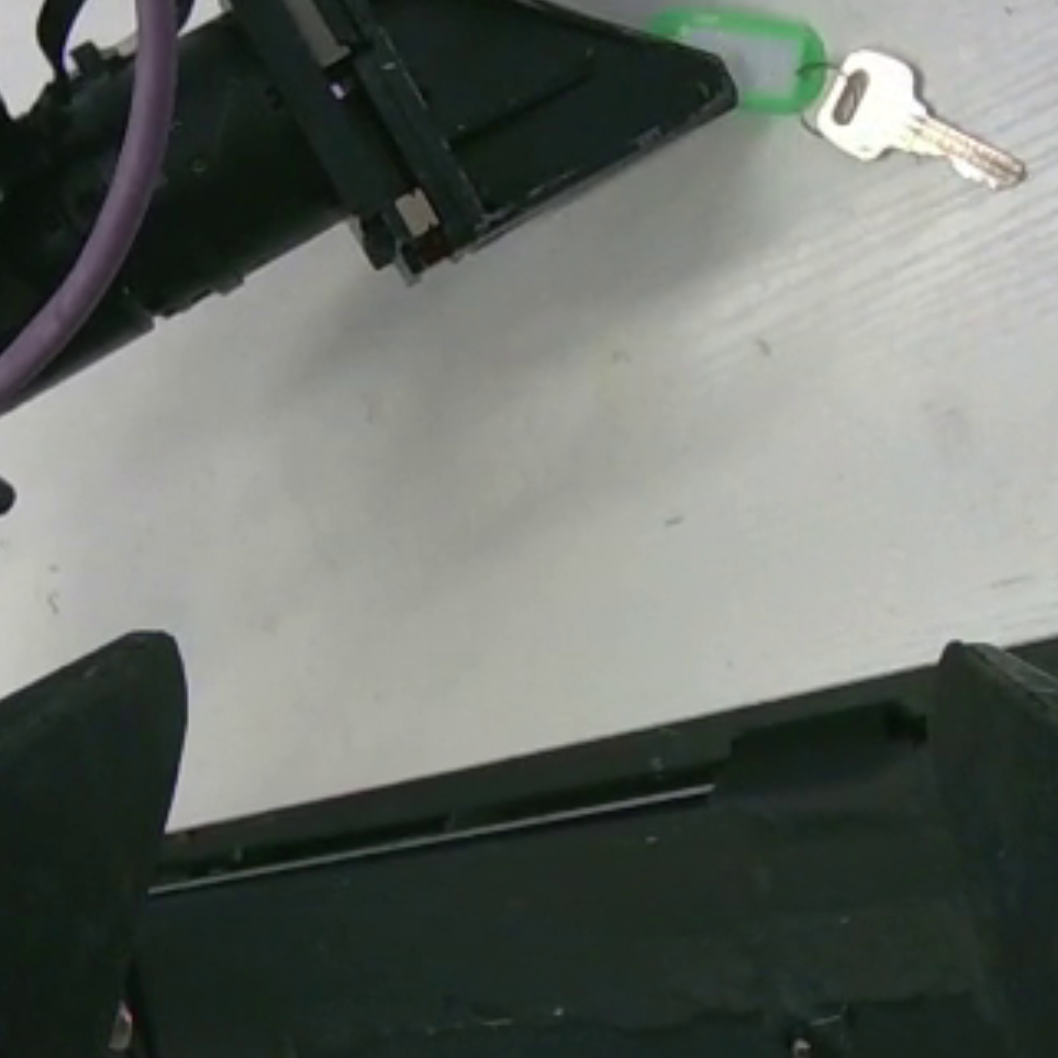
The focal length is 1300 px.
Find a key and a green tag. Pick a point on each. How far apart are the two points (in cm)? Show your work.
Key: at (868, 113), depth ~ 31.9 cm
Green tag: at (772, 57), depth ~ 32.9 cm
Offset in the image plane ~ 2.8 cm
Depth offset = 32.9 - 31.9 = 1.0 cm
Straight-line distance = sqrt(offset in the image plane**2 + depth offset**2) = sqrt(2.8**2 + 1.0**2) = 3.0 cm
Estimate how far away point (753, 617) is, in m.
0.363
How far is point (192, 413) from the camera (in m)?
0.487
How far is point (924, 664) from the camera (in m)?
0.337
